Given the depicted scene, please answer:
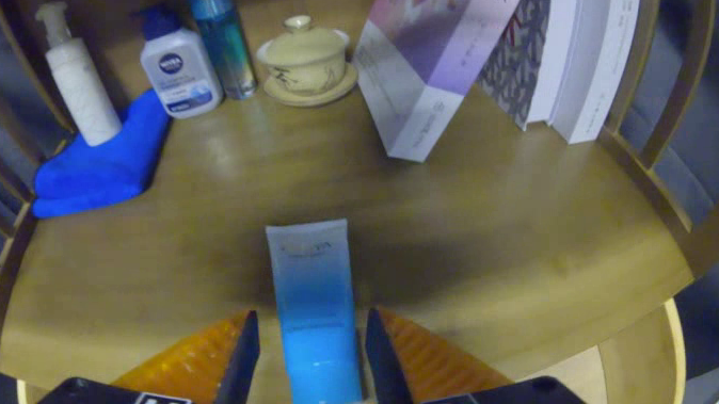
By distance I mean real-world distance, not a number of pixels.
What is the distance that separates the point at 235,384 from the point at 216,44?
1.003 feet

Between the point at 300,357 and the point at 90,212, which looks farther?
the point at 90,212

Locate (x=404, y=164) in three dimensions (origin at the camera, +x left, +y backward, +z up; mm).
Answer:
(-33, -248, 31)

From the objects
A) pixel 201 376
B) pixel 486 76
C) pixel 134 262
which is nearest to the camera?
pixel 201 376

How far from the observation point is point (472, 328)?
16.4cm

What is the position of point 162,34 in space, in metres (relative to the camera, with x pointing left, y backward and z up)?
(0.164, -0.222, 0.162)

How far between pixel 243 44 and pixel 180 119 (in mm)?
112

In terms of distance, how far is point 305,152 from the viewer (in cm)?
26.4

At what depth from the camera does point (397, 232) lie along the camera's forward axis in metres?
0.209

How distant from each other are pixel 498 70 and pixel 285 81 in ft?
0.634

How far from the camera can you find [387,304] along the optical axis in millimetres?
178

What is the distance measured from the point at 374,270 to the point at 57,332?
0.234 meters

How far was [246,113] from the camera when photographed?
0.308 meters

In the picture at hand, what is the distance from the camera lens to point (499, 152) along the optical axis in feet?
0.816

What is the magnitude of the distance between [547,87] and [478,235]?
15.0cm

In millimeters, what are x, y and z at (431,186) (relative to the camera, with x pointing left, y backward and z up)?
(-49, -232, 12)

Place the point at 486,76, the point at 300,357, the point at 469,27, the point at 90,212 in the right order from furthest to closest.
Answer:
the point at 486,76 > the point at 90,212 > the point at 469,27 > the point at 300,357

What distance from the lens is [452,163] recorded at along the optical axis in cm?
24.4

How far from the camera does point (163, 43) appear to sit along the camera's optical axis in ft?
0.742

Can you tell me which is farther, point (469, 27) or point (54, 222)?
point (54, 222)

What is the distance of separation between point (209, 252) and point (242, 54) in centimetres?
21.8

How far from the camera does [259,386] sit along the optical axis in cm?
14.8

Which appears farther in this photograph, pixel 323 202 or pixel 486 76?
pixel 486 76
